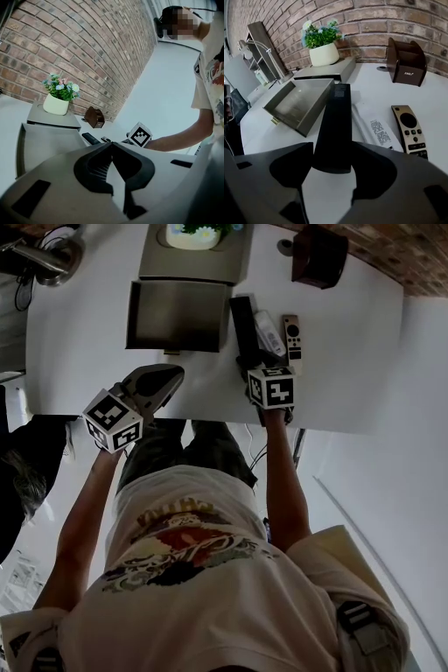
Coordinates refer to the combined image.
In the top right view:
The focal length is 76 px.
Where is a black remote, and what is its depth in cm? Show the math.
Location: (335, 119)
Edges: (320, 127), (351, 129)
Size in pixels = sqrt((351 - 320)^2 + (129 - 127)^2) = 31 px
Actual size: about 4.3 cm
Depth = focal length * actual size / size in pixels = 76 * 4.3 / 31 = 10.5 cm
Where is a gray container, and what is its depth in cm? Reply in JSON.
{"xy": [297, 105], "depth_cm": 24.2}
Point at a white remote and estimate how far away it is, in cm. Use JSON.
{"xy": [375, 126], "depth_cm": 11.8}
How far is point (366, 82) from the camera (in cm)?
23.2
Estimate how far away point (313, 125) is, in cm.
17.7
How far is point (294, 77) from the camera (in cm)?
32.0
